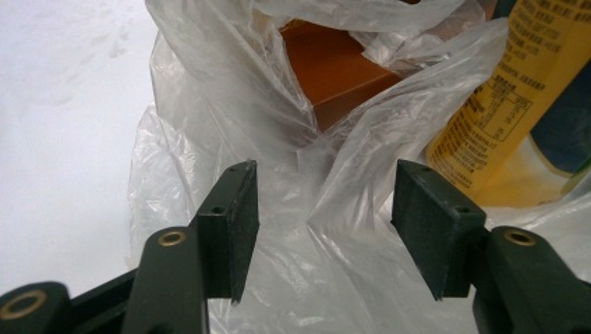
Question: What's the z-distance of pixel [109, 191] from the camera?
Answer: Approximately 15.7 centimetres.

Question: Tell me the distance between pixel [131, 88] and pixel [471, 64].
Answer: Roughly 20.1 centimetres.

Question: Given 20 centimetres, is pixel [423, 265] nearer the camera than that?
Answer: Yes

